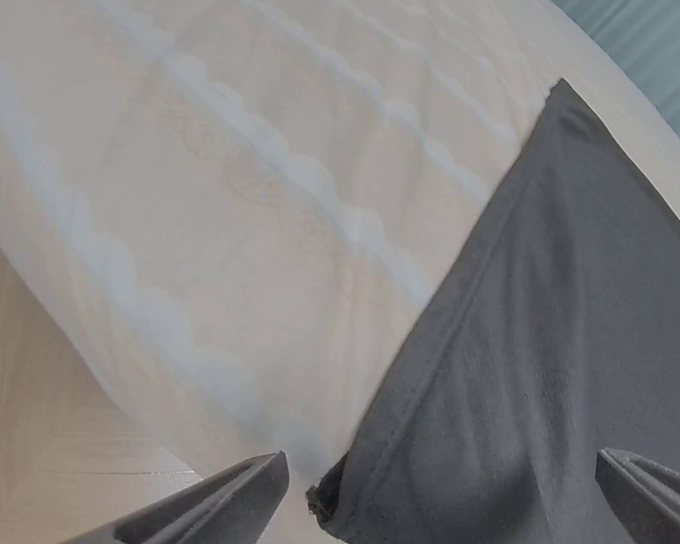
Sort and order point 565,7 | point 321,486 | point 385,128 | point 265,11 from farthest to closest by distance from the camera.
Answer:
point 565,7 → point 265,11 → point 385,128 → point 321,486

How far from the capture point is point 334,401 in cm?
10.5

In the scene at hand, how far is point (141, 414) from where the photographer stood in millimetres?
108

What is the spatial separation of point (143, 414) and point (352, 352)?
75 mm

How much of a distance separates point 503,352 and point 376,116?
0.433 feet

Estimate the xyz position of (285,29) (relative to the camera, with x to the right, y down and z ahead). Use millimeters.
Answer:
(-40, -142, 184)

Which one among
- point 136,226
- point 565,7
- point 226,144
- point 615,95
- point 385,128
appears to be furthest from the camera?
point 565,7

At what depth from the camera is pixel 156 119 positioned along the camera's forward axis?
0.132m

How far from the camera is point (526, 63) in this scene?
296 mm

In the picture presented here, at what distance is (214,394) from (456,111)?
0.661ft

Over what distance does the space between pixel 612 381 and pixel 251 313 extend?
0.174 meters

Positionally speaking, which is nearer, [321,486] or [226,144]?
[321,486]

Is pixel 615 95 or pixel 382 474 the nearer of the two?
pixel 382 474

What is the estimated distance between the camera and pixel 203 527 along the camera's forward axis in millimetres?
60

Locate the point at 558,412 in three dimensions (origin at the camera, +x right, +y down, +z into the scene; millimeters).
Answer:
(88, 59, 113)

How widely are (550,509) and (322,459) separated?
0.300 feet

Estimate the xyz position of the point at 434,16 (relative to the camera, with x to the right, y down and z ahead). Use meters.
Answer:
(0.072, -0.243, 0.269)

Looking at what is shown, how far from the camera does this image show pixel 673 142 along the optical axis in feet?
1.983

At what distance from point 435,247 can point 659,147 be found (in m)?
0.684

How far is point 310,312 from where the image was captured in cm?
11.5

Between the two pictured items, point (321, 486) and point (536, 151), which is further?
point (536, 151)

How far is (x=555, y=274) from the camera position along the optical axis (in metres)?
0.147

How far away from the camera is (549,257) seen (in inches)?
5.97
